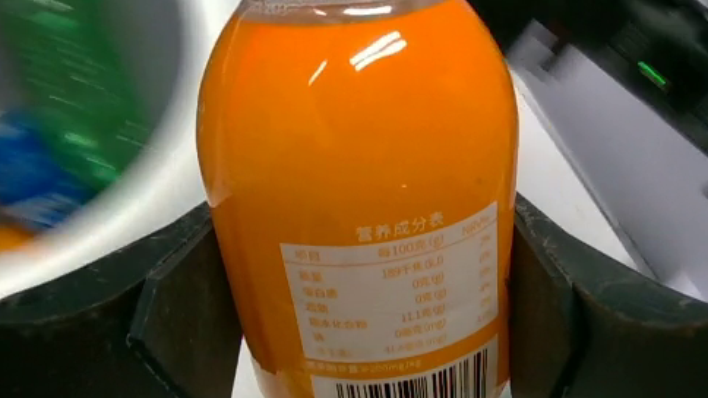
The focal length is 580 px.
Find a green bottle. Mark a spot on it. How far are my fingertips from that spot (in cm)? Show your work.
Where the fingertips would meet: at (376, 199), depth ≈ 14.9 cm
Green bottle: at (75, 81), depth ≈ 33.3 cm
Ahead = object depth − fingertip depth = 33.3 − 14.9 = 18.4 cm
Right of the fingertips ≈ -18.3 cm
Down from the fingertips ≈ -4.8 cm
Distance = √(ahead² + right² + down²) = √(18.4² + (-18.3)² + (-4.8)²) = 26.4 cm
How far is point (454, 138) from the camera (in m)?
0.091
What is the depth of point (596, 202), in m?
0.748
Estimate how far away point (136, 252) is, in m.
0.097
